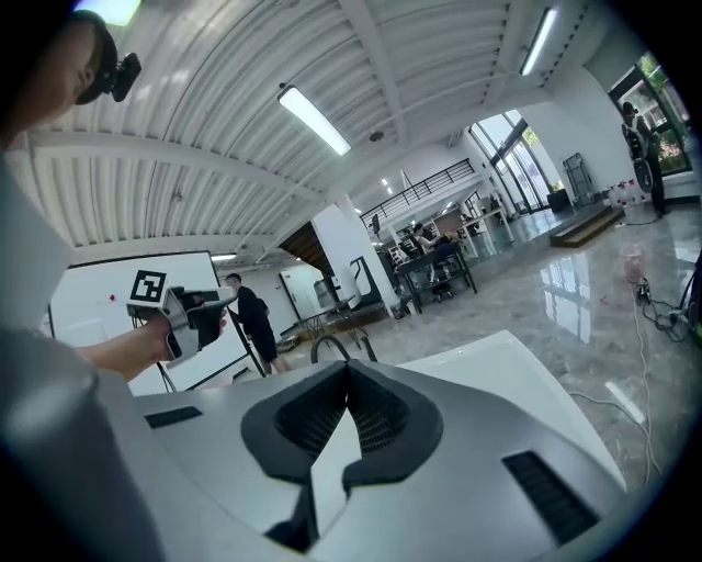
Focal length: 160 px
The distance between the lens and the surface at (440, 349) is 5.0 feet.
From the surface at (385, 338) to the surface at (423, 313) it is 2.6 feet.
The depth of the surface at (358, 181) is 9.6 feet.
The depth of the surface at (423, 313) is 8.4 feet.
The depth of the surface at (354, 156) minus the depth of the surface at (484, 362) comes out to 6.6 feet.
